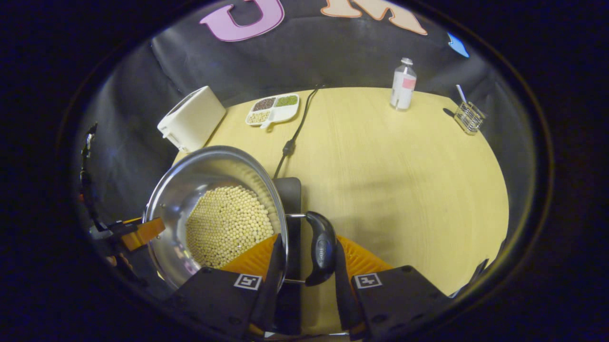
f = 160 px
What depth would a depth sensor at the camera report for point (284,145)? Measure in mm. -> It's 348 millimeters away.
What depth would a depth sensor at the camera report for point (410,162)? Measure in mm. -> It's 268 millimeters away.
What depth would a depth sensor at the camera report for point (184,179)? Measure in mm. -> It's 198 millimeters away.
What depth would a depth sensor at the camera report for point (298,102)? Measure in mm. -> It's 406 millimeters away.
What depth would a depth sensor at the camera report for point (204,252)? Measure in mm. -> It's 168 millimeters away.
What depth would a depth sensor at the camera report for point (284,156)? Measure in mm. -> It's 316 millimeters away.
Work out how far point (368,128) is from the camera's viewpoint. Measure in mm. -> It's roughly 336 millimeters from the lens.
